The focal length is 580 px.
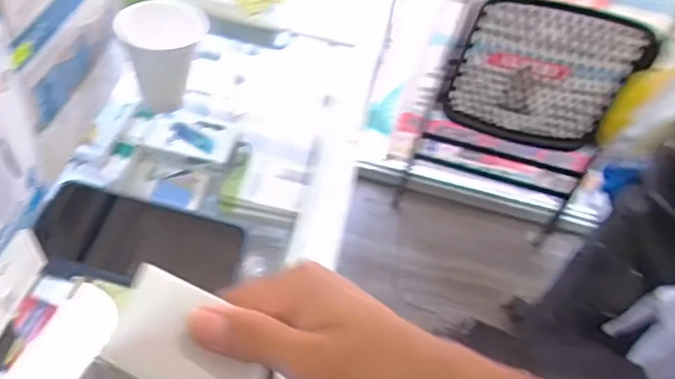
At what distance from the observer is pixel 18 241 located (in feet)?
1.131

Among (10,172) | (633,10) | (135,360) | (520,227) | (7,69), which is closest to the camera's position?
(135,360)

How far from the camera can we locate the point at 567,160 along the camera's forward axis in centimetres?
172.5

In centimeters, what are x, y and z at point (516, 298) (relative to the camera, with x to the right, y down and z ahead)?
(50.3, 31.0, 177.2)

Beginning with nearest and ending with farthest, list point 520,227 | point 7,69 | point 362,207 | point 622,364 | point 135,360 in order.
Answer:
1. point 135,360
2. point 7,69
3. point 622,364
4. point 362,207
5. point 520,227

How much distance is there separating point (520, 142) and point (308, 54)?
78.0 centimetres

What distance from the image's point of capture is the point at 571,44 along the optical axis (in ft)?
4.629

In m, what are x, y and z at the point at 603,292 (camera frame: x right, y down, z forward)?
(0.513, 0.198, 1.229)

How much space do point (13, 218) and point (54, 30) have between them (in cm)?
14.3

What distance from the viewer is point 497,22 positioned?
142.4 centimetres

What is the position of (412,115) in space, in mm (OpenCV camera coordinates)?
(216, -223, 1762)

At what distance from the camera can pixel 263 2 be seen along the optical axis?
71.6 cm

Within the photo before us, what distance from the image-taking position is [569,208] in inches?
74.09

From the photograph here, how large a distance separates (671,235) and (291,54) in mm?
745

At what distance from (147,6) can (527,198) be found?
162.3cm

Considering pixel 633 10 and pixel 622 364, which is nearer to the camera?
pixel 622 364

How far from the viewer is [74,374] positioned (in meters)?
0.200

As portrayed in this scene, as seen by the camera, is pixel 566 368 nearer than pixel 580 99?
Yes

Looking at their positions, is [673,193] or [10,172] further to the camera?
[673,193]

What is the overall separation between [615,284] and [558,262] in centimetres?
55.8

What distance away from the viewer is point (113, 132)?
2.382 ft

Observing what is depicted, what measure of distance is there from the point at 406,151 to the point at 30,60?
154.6cm

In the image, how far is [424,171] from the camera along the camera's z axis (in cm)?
192.1
